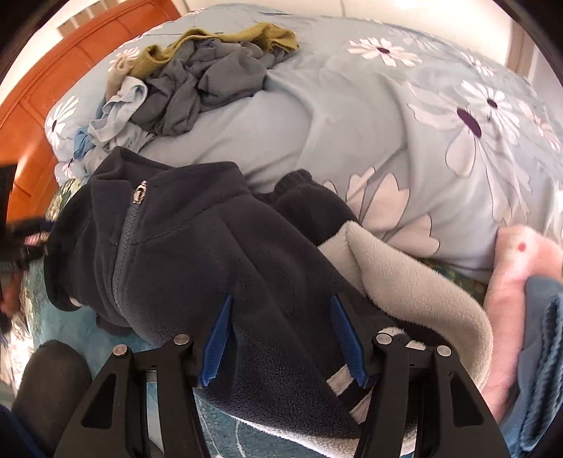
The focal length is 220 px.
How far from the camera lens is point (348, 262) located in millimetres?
128

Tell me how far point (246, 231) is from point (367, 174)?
130mm

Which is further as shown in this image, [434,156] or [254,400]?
[434,156]

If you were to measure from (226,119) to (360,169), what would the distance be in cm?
19.5

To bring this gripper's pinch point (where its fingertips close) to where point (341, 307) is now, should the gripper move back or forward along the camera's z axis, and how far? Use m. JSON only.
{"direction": "back", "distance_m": 0.033}

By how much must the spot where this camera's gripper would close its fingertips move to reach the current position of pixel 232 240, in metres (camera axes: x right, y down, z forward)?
(-0.031, -0.039, 0.000)

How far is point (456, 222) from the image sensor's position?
0.499 ft

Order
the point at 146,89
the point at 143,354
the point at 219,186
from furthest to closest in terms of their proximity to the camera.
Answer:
the point at 146,89
the point at 219,186
the point at 143,354

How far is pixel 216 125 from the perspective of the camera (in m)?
0.259

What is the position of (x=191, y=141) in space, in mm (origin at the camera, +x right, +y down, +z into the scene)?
(-127, -146, 264)

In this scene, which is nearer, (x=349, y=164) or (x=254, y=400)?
(x=254, y=400)

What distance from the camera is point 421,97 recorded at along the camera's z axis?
0.186m

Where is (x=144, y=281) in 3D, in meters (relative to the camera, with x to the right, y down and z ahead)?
(-0.087, 0.023, 0.117)

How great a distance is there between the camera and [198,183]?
0.472 feet

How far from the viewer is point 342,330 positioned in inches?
3.57

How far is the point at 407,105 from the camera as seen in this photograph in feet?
0.590

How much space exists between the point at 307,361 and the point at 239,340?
0.035m

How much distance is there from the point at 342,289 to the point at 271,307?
41mm

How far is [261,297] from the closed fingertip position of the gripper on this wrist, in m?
0.023

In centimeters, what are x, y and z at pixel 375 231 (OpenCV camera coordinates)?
(9.0, -1.2, 19.6)

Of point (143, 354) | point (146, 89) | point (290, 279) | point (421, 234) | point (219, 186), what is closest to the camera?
point (143, 354)

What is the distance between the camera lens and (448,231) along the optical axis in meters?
0.159

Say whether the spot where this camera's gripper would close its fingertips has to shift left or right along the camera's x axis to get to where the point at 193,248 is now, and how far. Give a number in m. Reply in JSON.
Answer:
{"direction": "left", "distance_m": 0.056}

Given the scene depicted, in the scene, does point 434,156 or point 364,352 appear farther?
point 434,156

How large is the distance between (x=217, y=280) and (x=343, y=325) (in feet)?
0.234

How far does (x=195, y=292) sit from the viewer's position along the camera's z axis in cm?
11.5

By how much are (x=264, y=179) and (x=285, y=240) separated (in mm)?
119
